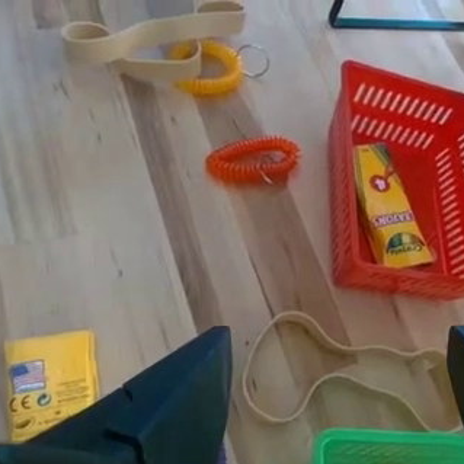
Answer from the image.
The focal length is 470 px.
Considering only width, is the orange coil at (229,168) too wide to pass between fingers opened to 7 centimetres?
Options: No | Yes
No
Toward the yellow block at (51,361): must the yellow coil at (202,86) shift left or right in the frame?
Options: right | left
left
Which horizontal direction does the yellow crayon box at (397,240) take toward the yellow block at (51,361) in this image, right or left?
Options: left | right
left
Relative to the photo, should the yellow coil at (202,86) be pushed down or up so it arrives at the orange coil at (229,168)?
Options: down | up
down
